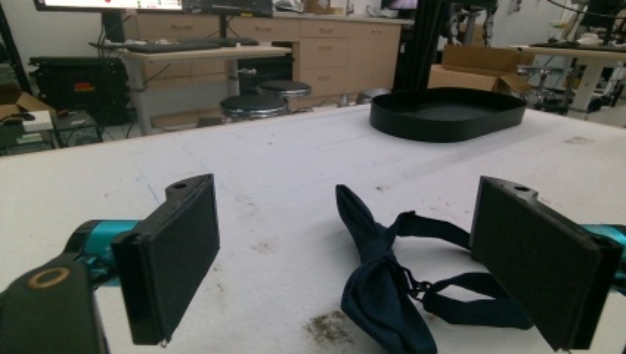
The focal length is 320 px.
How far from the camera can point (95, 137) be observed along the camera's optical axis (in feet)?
4.53

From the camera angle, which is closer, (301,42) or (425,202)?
(425,202)

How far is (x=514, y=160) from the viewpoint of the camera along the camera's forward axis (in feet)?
1.22

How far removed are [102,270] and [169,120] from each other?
2.71m

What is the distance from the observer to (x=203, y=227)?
8.8 cm

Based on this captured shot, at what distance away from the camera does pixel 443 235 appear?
0.21m

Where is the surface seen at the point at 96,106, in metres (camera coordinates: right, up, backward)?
(-1.530, 0.497, -2.248)

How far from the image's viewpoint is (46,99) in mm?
2125

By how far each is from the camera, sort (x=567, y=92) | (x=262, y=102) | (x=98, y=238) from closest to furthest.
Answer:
(x=98, y=238), (x=262, y=102), (x=567, y=92)

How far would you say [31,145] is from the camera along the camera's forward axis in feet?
3.92

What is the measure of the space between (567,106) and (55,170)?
415.2 cm

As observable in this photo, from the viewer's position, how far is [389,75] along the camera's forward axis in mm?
3767

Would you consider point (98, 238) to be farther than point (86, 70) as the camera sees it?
No

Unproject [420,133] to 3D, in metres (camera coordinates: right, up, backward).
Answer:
(0.138, 0.057, -0.414)

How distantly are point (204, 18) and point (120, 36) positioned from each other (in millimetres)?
954

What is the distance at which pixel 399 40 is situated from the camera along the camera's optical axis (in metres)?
3.66

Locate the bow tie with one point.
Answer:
(384, 288)

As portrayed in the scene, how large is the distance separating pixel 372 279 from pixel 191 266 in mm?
96
